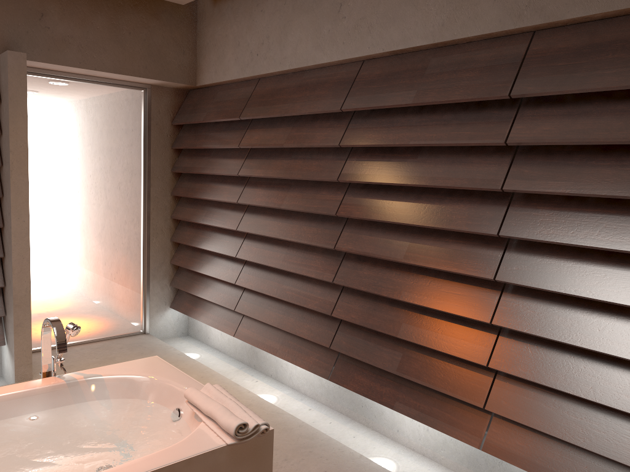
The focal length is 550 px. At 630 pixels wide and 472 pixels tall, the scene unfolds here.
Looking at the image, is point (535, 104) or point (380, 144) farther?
point (380, 144)

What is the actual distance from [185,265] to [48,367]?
6.93 ft

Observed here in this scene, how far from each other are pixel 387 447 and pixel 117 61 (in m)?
3.08

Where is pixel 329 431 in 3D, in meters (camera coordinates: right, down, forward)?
(0.08, 1.10, 3.07)

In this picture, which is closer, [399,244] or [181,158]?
[399,244]

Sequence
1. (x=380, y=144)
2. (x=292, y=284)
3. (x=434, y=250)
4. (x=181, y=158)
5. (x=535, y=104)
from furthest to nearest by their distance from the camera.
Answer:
(x=181, y=158) > (x=292, y=284) > (x=380, y=144) > (x=434, y=250) > (x=535, y=104)

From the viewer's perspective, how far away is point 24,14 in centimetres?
341

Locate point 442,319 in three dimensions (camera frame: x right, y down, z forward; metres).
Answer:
(0.60, 0.40, 2.59)

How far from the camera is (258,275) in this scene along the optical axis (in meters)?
3.67

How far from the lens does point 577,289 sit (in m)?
2.05

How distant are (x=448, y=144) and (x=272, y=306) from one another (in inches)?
66.2

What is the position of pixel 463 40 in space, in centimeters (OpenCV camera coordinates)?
(68, -89, 249)

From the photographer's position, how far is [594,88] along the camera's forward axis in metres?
1.96

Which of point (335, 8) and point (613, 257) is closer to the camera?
point (613, 257)

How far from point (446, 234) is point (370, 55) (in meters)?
1.05

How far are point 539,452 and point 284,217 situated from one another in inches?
76.3

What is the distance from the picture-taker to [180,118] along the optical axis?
14.2 feet

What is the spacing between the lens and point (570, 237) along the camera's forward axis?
2.06 m

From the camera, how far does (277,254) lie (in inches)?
137

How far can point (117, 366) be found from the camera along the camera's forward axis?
2361 millimetres

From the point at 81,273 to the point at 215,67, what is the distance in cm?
183

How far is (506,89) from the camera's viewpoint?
223cm

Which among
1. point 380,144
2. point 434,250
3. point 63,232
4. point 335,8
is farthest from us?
point 63,232
